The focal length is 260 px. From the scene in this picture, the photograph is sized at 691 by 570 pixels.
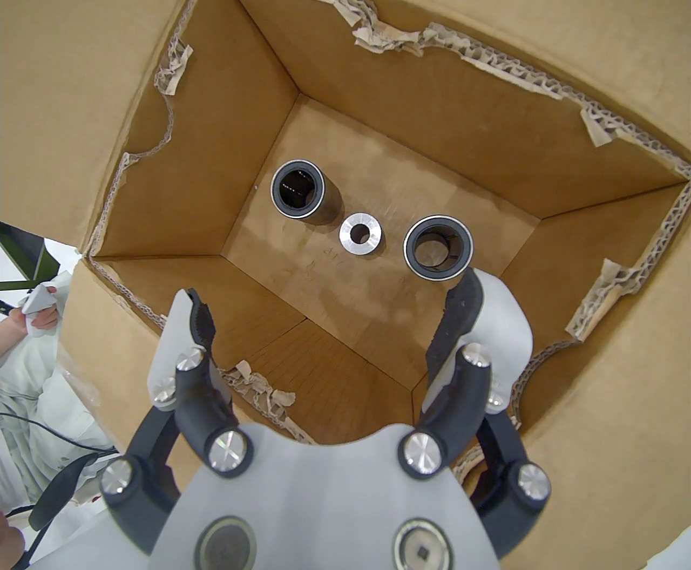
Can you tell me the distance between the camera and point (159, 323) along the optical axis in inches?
6.99

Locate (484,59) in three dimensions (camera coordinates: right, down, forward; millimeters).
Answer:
(70, -101, 111)

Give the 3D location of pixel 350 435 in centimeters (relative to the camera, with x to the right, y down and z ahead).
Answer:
(1.1, 11.2, 17.7)

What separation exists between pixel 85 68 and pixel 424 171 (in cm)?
27.3

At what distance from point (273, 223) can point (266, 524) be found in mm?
291

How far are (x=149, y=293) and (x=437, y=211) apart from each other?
26.5 cm

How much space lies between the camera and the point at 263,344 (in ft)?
0.71

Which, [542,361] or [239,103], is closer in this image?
[542,361]

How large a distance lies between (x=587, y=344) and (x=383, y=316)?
0.18 m

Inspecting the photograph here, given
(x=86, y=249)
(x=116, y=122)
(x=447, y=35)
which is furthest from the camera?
(x=86, y=249)

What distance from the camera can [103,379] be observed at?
0.19 meters

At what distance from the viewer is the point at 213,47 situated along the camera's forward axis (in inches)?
6.98

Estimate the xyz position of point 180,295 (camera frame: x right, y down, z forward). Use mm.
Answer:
(-64, 8, 104)

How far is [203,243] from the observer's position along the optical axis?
0.968 ft

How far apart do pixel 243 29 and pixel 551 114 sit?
0.726 ft

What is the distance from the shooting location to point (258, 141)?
27.7 centimetres

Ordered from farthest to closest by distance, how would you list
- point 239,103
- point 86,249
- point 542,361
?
point 239,103
point 86,249
point 542,361

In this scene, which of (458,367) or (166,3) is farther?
(166,3)

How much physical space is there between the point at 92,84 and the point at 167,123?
0.05m

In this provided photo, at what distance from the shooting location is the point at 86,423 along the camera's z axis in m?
0.49

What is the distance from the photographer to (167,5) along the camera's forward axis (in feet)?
0.47

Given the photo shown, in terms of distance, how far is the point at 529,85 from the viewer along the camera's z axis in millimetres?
108

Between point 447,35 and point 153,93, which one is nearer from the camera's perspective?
point 447,35
